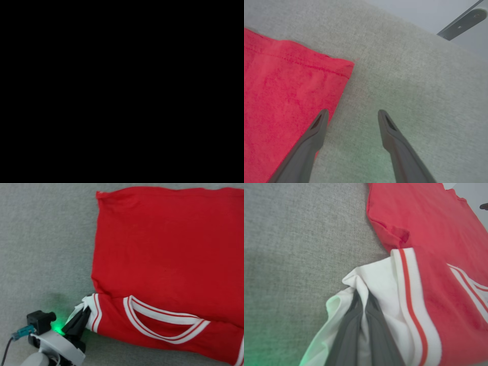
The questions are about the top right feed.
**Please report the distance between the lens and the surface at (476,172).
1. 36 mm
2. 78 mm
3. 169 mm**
3.

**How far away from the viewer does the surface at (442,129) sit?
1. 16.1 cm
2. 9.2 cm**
1.

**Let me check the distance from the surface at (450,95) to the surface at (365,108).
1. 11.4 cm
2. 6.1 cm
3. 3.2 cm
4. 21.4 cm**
1.

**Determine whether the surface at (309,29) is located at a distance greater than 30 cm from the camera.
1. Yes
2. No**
2.

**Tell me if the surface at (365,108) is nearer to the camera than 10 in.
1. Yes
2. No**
1.

